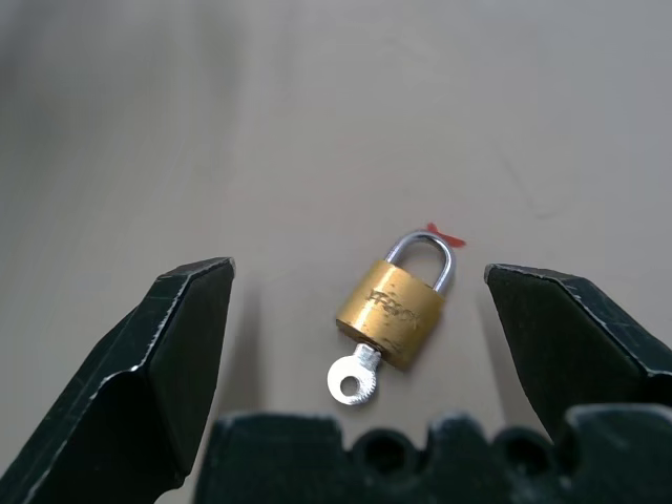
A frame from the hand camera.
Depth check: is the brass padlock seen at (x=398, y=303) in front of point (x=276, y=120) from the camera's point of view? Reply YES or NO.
YES
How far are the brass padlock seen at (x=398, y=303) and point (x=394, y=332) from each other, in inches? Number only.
0.3
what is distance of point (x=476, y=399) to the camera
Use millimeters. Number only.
110
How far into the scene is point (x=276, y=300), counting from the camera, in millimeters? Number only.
123
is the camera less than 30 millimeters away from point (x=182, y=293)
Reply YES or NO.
NO
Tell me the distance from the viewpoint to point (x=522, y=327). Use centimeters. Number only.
8.6
